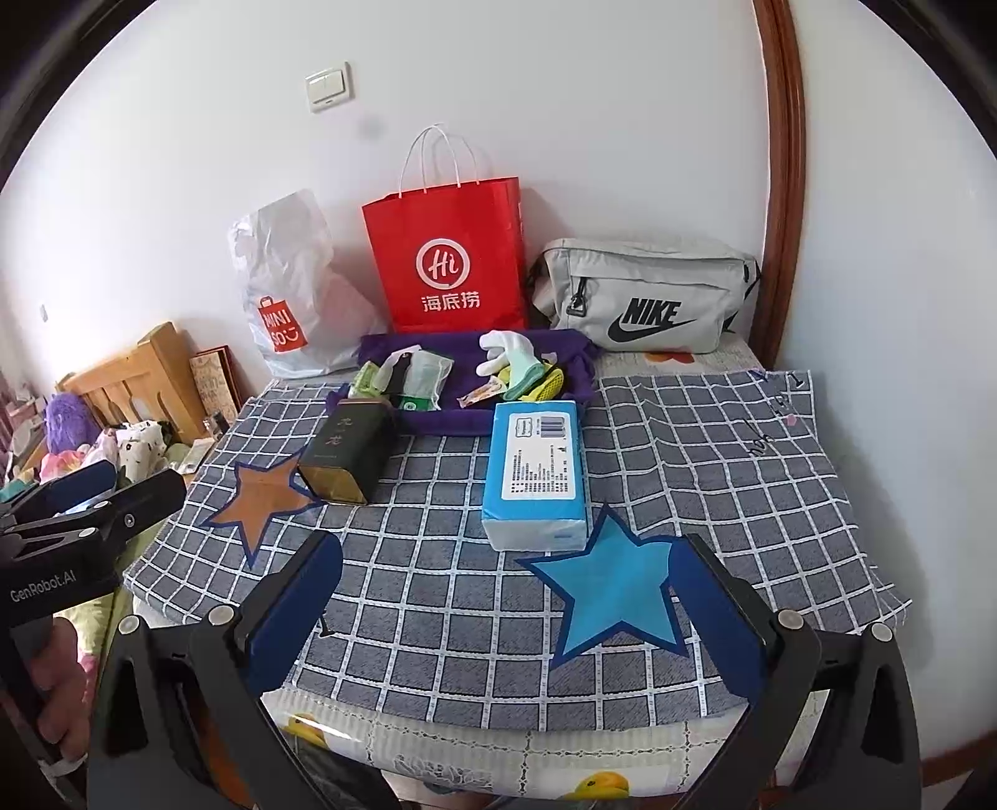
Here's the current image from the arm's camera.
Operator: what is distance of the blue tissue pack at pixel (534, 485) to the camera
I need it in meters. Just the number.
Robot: 0.338
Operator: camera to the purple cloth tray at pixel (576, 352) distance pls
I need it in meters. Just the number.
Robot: 0.537
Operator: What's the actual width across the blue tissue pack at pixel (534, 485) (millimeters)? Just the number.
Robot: 88
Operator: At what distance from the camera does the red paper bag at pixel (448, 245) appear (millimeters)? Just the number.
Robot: 532
